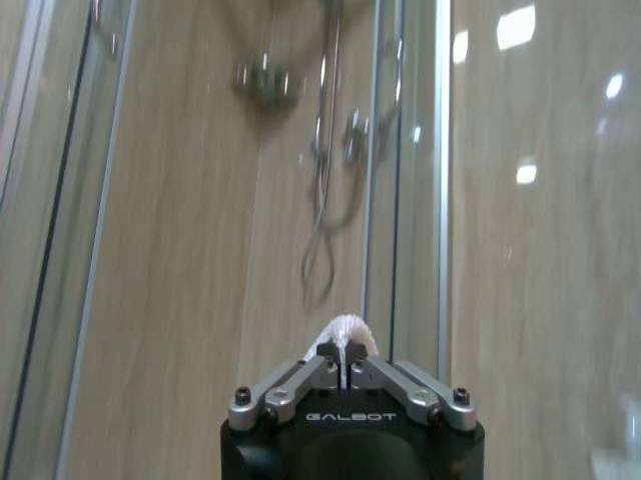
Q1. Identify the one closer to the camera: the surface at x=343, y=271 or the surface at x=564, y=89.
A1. The closer one is the surface at x=564, y=89.

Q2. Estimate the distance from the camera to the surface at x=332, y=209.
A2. It's roughly 39.5 inches from the lens.

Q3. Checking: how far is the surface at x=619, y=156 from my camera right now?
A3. It's about 25.7 inches away.

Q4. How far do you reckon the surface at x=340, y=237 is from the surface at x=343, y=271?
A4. Roughly 3.1 inches in a straight line.

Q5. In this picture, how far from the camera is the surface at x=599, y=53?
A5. Around 27.1 inches.

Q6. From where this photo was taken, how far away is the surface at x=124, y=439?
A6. I'd say 31.9 inches.

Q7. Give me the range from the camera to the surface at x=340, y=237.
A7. Maybe 38.5 inches.

